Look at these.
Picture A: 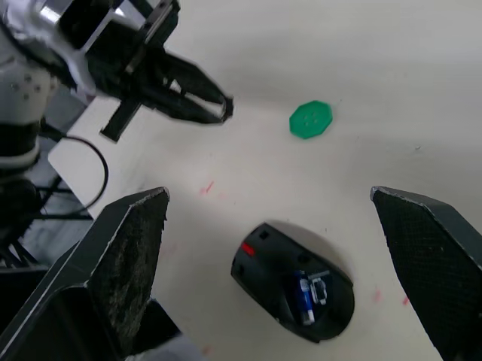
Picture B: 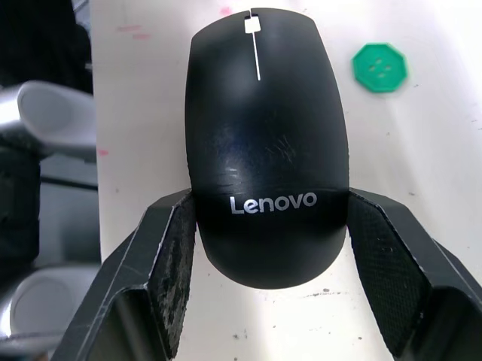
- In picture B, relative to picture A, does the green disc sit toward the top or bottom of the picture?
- Top
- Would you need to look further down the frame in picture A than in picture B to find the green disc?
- Yes
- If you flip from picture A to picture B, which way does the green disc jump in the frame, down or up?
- Up
